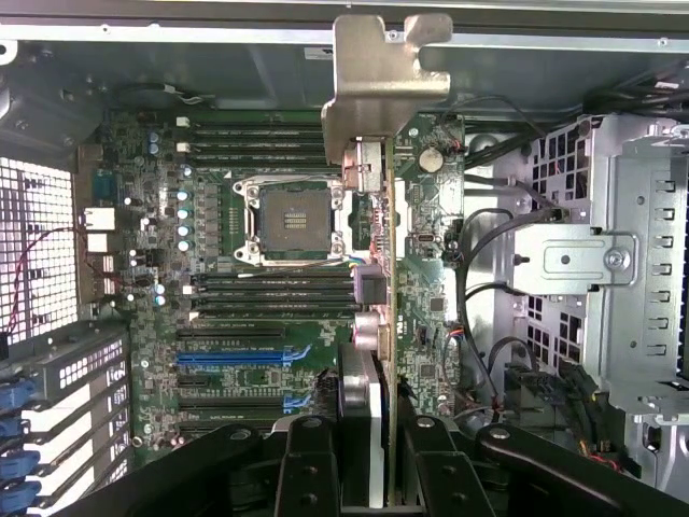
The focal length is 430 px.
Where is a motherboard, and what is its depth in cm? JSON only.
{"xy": [244, 236], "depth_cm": 35.5}
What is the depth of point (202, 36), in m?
0.202
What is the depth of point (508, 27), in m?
0.207
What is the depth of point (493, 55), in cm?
22.0
